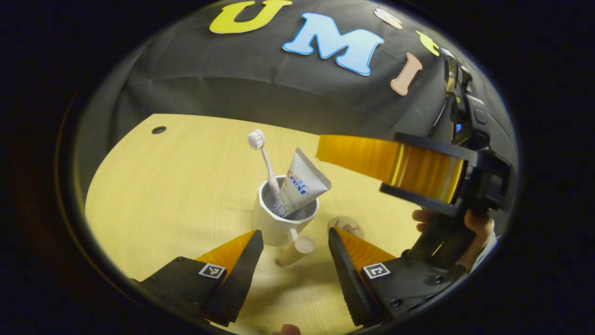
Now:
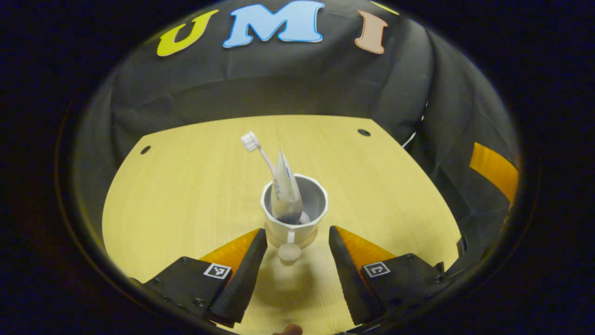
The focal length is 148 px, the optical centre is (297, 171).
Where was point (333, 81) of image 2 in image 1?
[359, 113]
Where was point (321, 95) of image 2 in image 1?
[346, 123]
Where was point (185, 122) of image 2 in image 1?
[205, 112]
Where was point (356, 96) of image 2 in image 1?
[371, 129]
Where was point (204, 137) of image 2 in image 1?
[230, 135]
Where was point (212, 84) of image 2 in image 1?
[254, 82]
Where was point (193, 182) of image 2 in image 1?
[222, 182]
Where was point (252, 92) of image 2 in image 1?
[290, 104]
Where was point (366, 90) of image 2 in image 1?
[380, 126]
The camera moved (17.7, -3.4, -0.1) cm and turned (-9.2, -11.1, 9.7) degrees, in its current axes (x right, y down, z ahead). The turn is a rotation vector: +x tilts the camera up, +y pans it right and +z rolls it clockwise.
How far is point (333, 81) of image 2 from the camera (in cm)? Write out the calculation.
Match in image 1: (359, 113)
Lens distortion: too large to triangulate
Depth by eye: about 46.0 cm
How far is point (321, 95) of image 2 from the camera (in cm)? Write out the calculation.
Match in image 1: (346, 123)
Lens distortion: too large to triangulate
Depth by eye: about 51.0 cm
